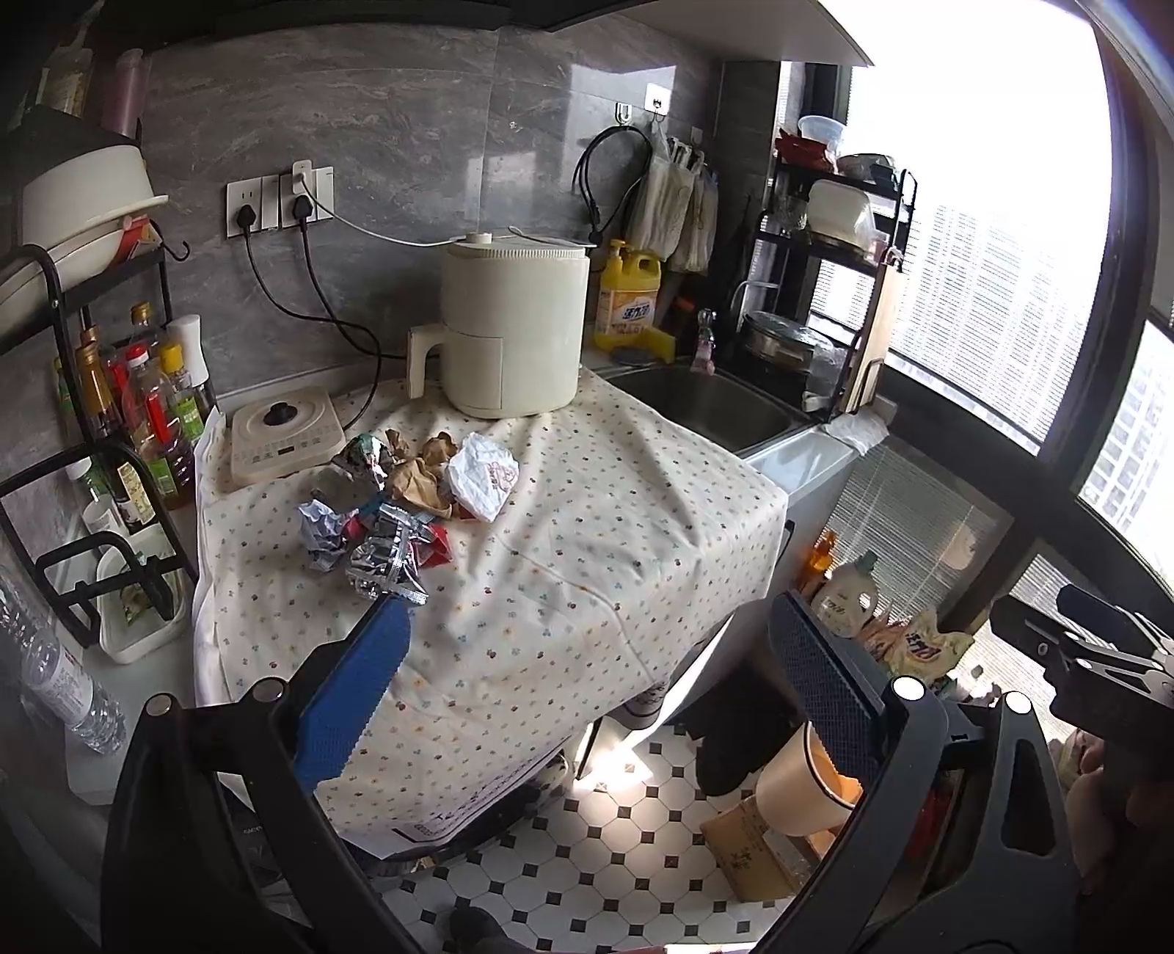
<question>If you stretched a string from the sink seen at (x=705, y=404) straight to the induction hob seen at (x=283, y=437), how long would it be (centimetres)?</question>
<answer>82.3</answer>
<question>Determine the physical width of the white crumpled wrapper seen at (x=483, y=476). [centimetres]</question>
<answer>7.5</answer>
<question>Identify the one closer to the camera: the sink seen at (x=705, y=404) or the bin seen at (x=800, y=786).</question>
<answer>bin</answer>
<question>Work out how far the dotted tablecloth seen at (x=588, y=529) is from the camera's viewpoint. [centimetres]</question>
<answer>49.2</answer>
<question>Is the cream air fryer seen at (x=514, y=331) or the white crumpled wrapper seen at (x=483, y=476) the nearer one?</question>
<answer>white crumpled wrapper</answer>
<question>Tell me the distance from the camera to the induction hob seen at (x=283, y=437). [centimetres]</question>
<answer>52.3</answer>
